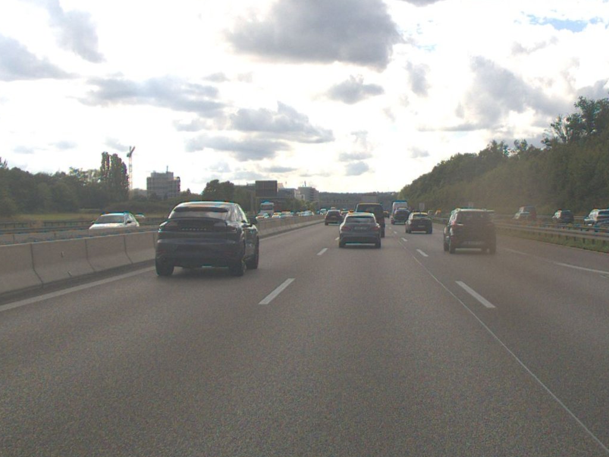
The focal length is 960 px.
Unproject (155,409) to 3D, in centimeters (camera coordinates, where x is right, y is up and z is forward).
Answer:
(-112, -130, 743)

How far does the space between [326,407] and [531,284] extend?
13505mm

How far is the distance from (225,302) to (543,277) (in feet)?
30.1

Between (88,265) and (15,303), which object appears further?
(88,265)

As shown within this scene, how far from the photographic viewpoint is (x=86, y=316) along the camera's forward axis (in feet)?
45.4

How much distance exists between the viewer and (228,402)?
7.71 m

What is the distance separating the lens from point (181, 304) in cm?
1553

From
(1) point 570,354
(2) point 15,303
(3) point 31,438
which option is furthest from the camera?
(2) point 15,303

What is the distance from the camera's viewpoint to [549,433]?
6585 millimetres

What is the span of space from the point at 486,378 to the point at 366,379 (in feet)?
3.65

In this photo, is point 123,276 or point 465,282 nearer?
point 465,282

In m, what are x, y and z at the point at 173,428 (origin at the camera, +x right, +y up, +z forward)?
(-0.90, -1.32, 6.81)

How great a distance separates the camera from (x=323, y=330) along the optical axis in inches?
484

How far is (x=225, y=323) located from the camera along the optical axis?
13.0 m

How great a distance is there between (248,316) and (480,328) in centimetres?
342

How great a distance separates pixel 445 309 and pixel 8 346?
6.92 meters

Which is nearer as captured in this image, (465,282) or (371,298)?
(371,298)

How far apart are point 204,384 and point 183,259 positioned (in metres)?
11.8

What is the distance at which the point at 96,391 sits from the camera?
8161 millimetres

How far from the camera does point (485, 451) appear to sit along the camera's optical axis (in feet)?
19.9

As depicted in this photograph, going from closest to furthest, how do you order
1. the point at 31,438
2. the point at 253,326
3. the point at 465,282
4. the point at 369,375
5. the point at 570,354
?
the point at 31,438 < the point at 369,375 < the point at 570,354 < the point at 253,326 < the point at 465,282

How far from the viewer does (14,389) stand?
8386 mm

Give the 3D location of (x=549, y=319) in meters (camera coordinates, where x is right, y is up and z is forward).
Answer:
(3.52, -1.25, 13.63)
